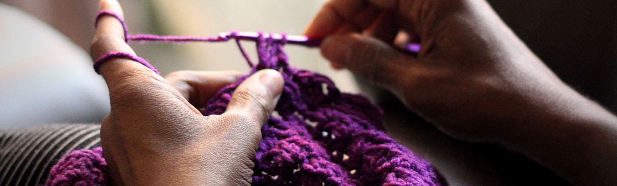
Prompt: How far into the scene is the metal crochet hook tip, counting from the camera? I need it in meters. Use a full sentence.
Response: From the lens, the metal crochet hook tip is about 0.331 metres away.

